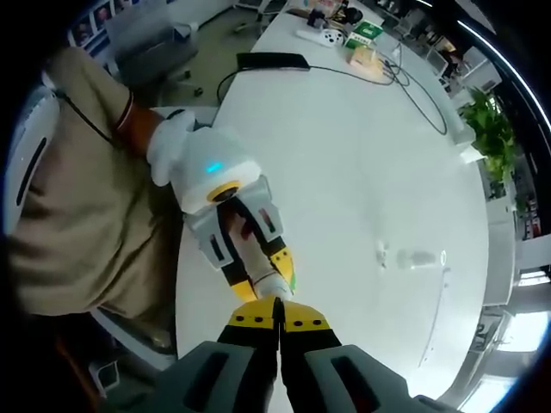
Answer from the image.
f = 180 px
nearer of point (188, 70) and point (435, 197) = point (435, 197)
estimated depth of point (153, 327) = 22 centimeters
point (193, 262) depth value = 21 centimeters
closer: point (152, 292) or point (269, 79) = point (152, 292)
distance camera to point (423, 194) = 33 centimeters
point (435, 197) / point (269, 79) distance = 48 centimeters
